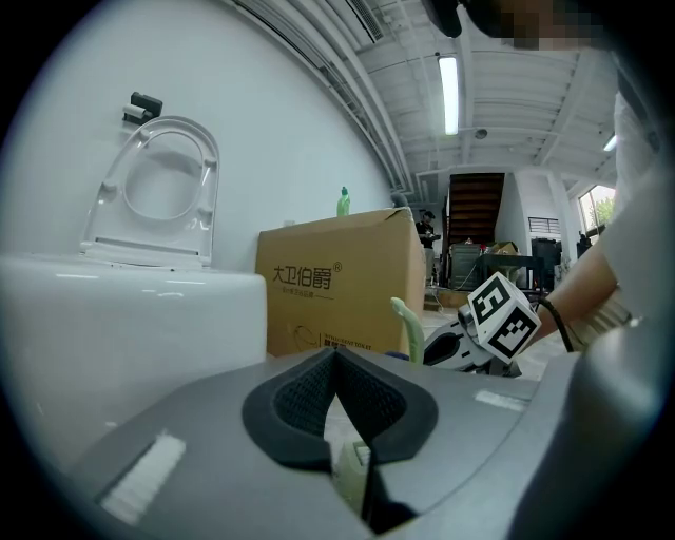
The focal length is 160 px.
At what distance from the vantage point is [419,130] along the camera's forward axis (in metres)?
1.919

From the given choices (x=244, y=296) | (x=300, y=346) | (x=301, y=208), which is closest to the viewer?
(x=244, y=296)

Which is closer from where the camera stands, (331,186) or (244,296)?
(244,296)

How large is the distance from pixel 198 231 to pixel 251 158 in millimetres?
651

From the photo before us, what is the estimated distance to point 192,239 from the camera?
1.200 feet

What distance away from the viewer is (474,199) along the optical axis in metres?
2.831

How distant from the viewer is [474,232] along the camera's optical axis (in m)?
3.384

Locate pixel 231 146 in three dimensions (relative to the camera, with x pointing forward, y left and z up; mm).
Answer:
(638, 569, 666)

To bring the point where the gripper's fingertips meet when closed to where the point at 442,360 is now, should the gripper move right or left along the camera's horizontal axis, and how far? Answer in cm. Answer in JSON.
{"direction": "right", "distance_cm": 14.4}

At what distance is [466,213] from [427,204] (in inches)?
47.97

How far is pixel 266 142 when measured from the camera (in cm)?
81.1

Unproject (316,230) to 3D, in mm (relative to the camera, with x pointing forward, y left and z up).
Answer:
(596, 76, 147)

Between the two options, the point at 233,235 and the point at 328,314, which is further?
the point at 233,235

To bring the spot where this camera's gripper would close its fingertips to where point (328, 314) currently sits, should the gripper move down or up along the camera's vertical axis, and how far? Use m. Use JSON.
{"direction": "down", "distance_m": 0.107}

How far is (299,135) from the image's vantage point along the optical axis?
1027 millimetres

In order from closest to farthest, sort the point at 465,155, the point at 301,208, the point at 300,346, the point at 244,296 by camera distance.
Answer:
the point at 244,296, the point at 300,346, the point at 301,208, the point at 465,155

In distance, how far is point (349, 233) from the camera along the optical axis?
1.694ft

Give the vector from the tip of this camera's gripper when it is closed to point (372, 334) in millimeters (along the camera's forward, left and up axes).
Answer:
(348, -101, -148)

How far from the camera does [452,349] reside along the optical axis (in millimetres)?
211

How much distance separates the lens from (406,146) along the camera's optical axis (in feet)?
7.636

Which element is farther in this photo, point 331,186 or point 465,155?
point 465,155

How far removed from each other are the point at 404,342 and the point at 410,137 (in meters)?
3.170

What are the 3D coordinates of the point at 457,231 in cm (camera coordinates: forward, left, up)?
(364.4, -324.7, 101.2)

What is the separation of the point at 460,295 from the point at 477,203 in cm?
237.6

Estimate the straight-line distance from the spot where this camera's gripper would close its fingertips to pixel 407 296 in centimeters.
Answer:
37.1

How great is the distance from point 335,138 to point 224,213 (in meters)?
1.487

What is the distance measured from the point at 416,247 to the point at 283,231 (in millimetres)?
569
